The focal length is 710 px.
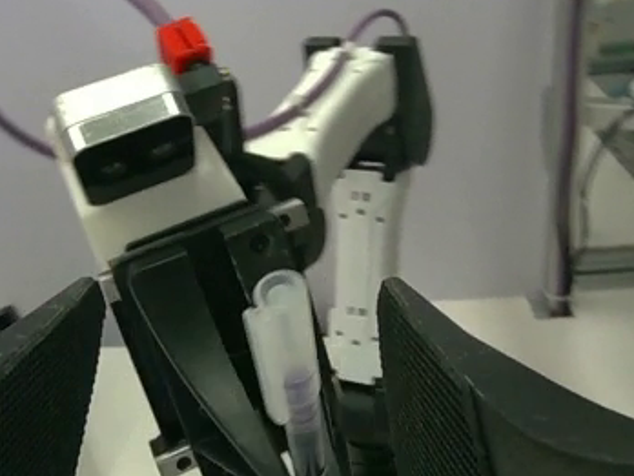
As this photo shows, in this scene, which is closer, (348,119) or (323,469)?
(323,469)

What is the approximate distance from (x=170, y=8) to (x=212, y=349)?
2.173 ft

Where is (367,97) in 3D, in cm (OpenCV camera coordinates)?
(3.6, -10.4, 52.3)

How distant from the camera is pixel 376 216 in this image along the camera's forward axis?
2.006 feet

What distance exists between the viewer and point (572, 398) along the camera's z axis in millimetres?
89

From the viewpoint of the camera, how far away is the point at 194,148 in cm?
25.1

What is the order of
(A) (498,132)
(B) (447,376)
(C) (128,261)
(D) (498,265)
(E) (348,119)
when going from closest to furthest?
(B) (447,376) → (C) (128,261) → (E) (348,119) → (A) (498,132) → (D) (498,265)

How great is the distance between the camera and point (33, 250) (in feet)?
3.220

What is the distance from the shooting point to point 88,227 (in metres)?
0.252

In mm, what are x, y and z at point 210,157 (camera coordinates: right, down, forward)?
(-41, -31, 268)

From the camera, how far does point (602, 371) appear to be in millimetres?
869

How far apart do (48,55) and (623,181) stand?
97.4 cm

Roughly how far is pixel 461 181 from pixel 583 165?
144mm

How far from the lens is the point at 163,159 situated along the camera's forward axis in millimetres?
246

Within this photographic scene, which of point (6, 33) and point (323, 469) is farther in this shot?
point (6, 33)

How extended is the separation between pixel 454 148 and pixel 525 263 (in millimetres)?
194

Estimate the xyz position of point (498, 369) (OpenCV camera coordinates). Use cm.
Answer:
(2.4, 1.7, 9.8)

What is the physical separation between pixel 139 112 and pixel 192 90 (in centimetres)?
2.3

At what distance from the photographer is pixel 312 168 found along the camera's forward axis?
421 mm

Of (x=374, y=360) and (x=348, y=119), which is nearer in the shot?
(x=348, y=119)

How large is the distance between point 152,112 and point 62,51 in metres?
0.693

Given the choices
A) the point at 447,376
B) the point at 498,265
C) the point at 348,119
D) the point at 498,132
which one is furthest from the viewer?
the point at 498,265

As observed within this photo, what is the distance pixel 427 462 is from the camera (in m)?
0.100
